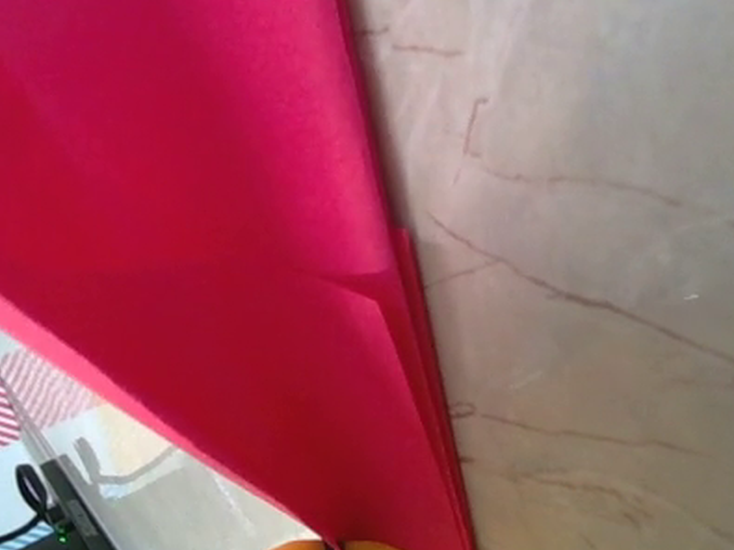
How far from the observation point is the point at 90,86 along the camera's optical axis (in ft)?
0.223

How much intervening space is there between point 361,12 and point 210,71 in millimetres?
15

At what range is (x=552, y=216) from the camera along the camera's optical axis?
5.3 centimetres

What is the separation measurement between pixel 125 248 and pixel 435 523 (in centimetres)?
4.4

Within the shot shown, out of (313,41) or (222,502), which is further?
(222,502)

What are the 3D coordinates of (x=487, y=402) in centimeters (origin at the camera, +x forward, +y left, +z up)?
(6.7, -1.1, -1.2)

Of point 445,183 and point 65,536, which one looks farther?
point 65,536

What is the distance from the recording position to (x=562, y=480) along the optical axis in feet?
0.204

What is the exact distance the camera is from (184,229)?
0.073 meters

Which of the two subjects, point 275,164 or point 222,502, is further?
point 222,502

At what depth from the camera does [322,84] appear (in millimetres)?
65

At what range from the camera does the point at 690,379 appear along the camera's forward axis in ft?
0.159

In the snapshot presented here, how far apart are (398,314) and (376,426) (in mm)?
14

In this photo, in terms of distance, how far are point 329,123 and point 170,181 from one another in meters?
0.017

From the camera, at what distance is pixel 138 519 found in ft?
0.909

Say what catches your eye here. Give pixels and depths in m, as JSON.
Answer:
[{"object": "folded pink paper", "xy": [112, 136], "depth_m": 0.070}]

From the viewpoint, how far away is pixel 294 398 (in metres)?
0.079

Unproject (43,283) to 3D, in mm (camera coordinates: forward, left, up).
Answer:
(72, 33, -1)
